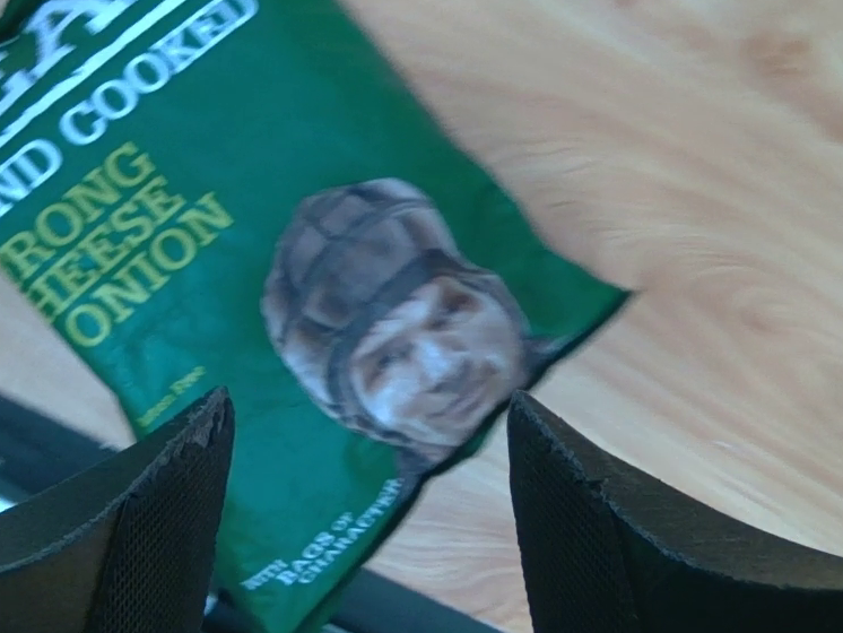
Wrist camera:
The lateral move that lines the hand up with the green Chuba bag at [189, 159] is 5.4 cm left.
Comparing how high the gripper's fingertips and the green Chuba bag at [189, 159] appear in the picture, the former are lower.
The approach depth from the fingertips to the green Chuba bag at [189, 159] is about 9.1 cm.
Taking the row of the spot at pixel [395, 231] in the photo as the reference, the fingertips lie below it.
